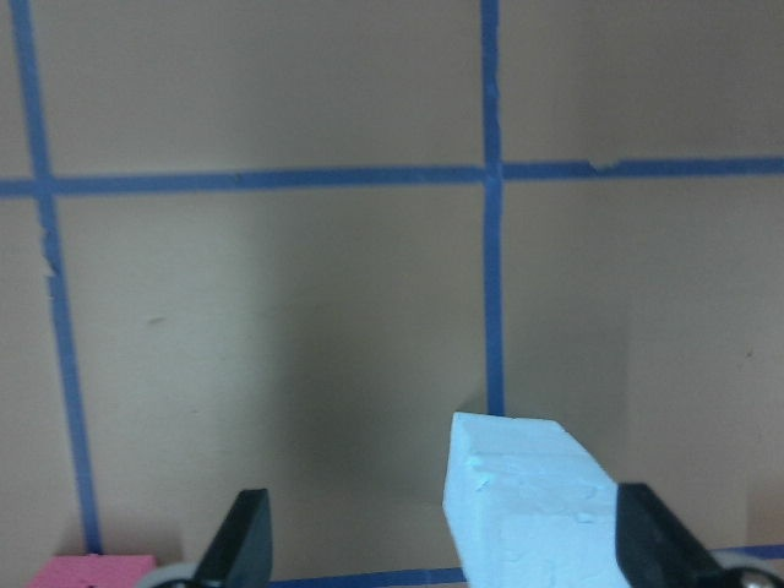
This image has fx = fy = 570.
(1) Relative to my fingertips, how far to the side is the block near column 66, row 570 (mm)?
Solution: 197 left
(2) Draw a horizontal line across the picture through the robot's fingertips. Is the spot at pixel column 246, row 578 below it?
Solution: Yep.
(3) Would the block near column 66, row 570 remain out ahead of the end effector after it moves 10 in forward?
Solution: Nope.
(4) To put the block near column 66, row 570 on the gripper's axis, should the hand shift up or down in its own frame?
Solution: down
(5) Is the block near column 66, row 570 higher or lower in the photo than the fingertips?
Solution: Lower.
